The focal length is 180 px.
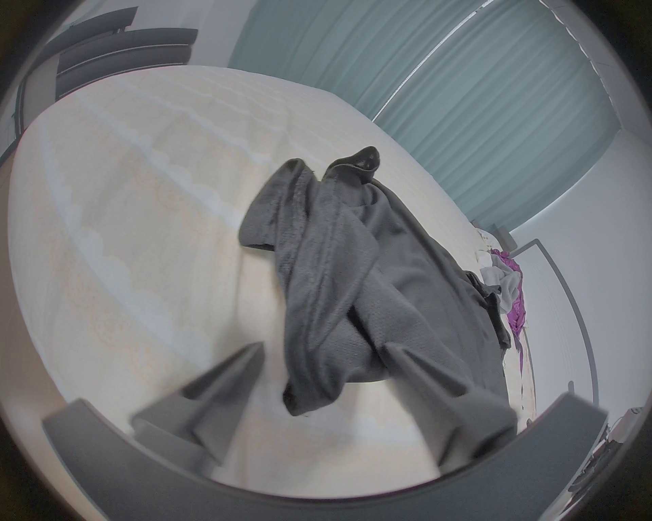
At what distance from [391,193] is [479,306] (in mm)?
288

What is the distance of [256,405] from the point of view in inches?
2.63

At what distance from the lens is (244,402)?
2.58 inches

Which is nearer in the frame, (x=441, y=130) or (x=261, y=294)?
(x=261, y=294)

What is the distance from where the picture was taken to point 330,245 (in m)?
0.113

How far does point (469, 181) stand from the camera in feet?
3.894

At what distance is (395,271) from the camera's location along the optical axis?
16.7cm

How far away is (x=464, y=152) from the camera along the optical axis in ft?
3.466

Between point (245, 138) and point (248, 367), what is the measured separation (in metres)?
0.205

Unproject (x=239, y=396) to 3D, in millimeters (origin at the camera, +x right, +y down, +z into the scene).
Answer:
(-39, 62, 63)

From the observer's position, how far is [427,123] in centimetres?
103.3

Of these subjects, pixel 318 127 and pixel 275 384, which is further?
pixel 318 127

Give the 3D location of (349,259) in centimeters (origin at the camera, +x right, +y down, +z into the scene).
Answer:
(1.6, -0.1, 11.4)

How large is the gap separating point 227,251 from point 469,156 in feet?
5.857

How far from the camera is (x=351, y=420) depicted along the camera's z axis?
0.267 feet

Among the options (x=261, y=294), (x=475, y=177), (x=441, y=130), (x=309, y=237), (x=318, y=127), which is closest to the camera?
(x=261, y=294)

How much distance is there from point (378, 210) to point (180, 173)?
0.603ft

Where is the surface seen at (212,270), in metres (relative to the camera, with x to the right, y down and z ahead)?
(-0.061, 0.005, 0.085)

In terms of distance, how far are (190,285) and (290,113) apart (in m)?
0.337

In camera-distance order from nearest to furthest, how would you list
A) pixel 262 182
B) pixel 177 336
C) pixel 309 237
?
1. pixel 177 336
2. pixel 309 237
3. pixel 262 182

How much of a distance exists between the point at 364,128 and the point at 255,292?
728 millimetres

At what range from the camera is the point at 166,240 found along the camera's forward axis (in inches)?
3.02

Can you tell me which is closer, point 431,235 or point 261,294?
point 261,294
